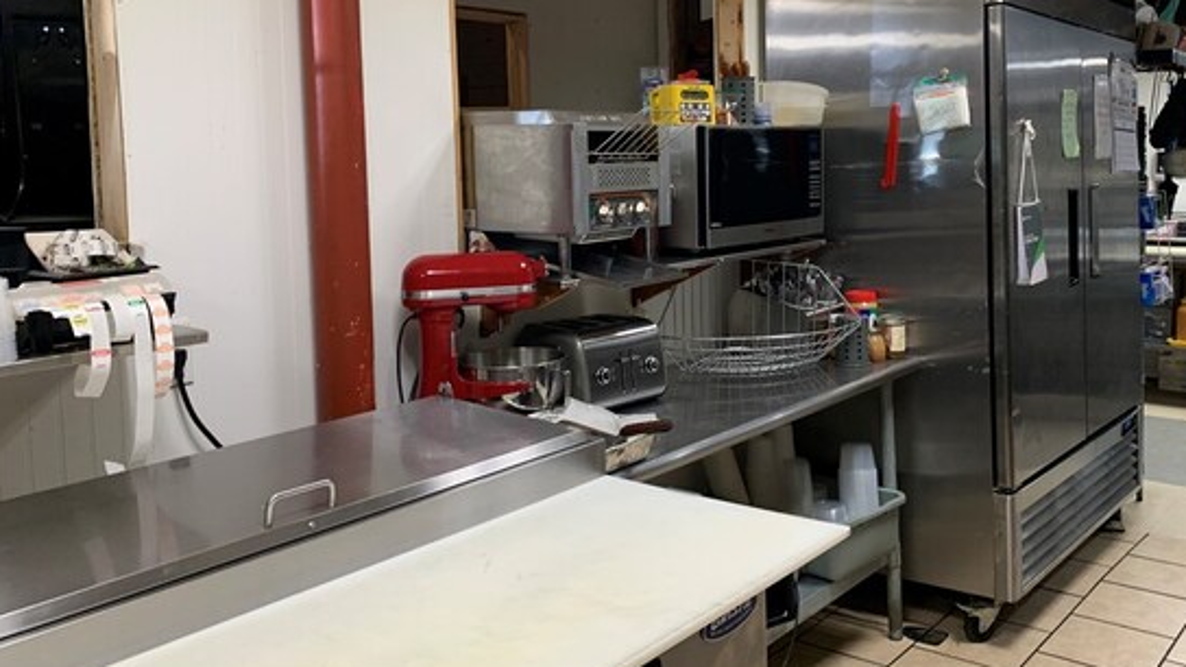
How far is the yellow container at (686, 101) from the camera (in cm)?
288.9
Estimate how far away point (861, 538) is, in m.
3.148
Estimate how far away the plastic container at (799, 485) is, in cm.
316.9
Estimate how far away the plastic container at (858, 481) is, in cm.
319.9
